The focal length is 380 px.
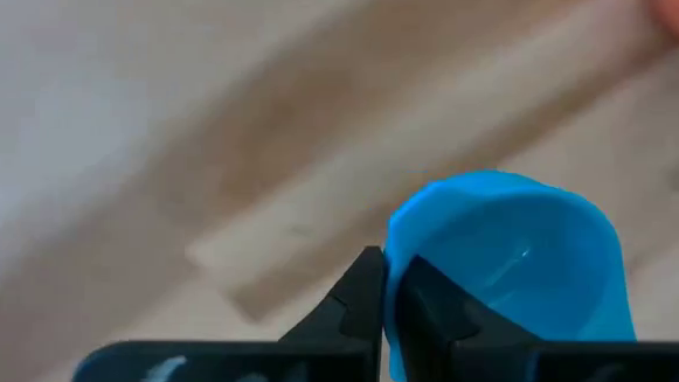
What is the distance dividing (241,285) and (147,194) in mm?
50

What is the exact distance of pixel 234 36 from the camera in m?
0.131

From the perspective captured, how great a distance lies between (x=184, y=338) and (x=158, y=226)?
0.164 ft

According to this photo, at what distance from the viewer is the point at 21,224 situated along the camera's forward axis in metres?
0.134

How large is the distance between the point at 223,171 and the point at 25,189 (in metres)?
0.065

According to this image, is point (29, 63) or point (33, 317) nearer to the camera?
point (29, 63)

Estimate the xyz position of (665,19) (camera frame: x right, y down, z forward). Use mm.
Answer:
(140, -74, 157)

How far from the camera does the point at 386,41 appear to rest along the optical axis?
0.462 feet

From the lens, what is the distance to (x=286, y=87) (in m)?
0.138

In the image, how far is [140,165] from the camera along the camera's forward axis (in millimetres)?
136

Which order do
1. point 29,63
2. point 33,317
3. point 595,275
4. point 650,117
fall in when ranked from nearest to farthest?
point 595,275 < point 29,63 < point 33,317 < point 650,117

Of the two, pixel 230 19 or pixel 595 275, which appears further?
pixel 230 19

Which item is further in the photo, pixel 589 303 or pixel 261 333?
pixel 261 333

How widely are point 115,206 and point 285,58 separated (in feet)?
0.265

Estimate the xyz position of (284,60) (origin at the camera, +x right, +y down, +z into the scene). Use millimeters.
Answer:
(-19, -46, 136)

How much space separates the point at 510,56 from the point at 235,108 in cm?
11.0

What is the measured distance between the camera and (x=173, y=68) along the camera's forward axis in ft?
0.426

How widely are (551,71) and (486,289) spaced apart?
0.103 metres

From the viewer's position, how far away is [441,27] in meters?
0.143

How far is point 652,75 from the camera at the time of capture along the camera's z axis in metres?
0.167

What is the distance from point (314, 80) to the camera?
14.0 centimetres

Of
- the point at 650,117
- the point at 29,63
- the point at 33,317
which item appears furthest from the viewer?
the point at 650,117

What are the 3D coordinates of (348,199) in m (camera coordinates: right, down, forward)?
(0.004, 0.003, 0.155)
